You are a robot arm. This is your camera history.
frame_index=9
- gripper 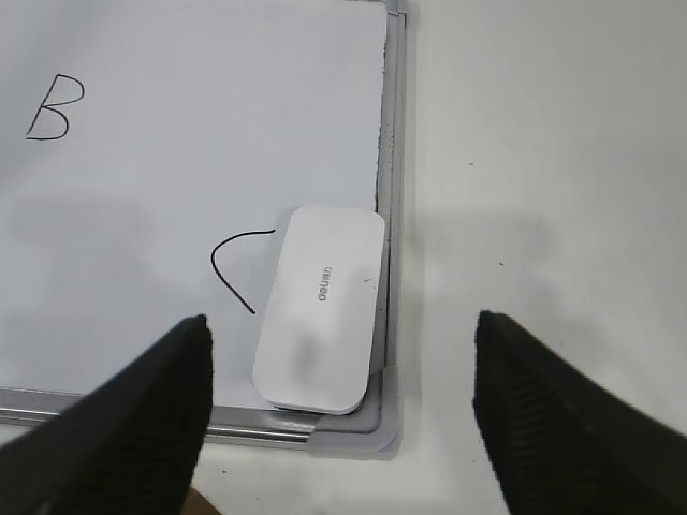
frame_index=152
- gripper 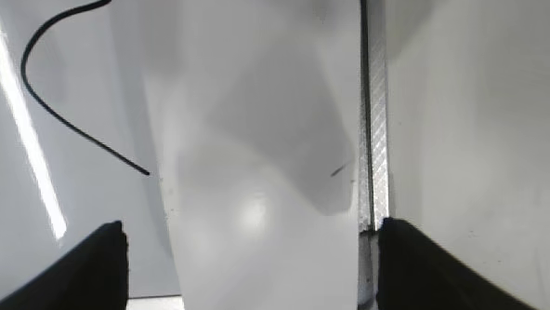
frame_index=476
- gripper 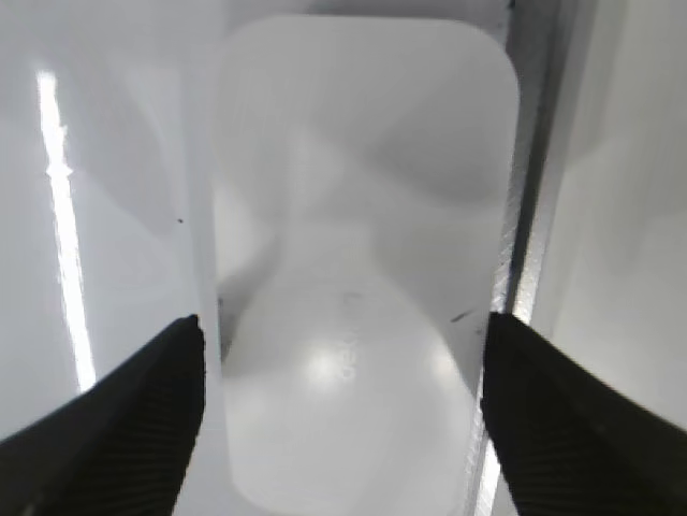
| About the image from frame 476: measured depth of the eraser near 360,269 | 106 mm |
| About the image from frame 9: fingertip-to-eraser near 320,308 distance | 180 mm |
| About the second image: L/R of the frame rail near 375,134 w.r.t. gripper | right |
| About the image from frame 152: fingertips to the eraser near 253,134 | right by 1 mm, then up by 25 mm, then forward by 20 mm |
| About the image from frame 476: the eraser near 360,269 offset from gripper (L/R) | right by 4 mm |
